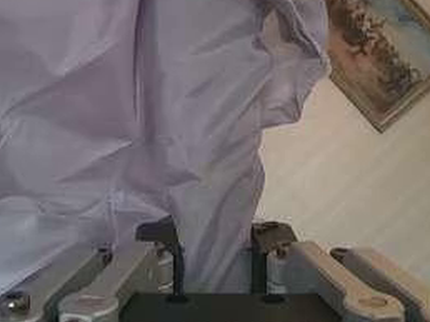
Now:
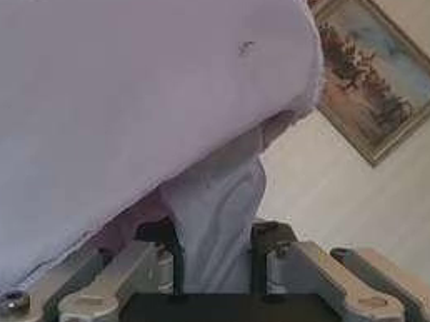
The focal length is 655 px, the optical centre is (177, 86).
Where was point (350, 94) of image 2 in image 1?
[359, 60]
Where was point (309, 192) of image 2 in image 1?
[316, 157]
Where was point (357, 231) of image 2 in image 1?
[362, 194]
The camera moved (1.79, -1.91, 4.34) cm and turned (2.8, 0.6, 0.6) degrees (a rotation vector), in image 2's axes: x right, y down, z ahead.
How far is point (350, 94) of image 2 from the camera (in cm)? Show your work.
Same point in image 1: (359, 60)
Lens distortion: small
Without the rotation = (359, 60) rotated by (-2.8, -0.6, -0.6) degrees = (351, 90)
Parallax in y = 90 - 94 = -4 px, too small to triangulate
Depth ~ 351.5 cm
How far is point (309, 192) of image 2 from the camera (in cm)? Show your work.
Same point in image 1: (316, 157)
Lens distortion: small
Without the rotation = (316, 157) rotated by (-2.8, -0.6, -0.6) degrees = (311, 188)
Parallax in y = 188 - 192 = -4 px, too small to triangulate
Depth ~ 350.2 cm
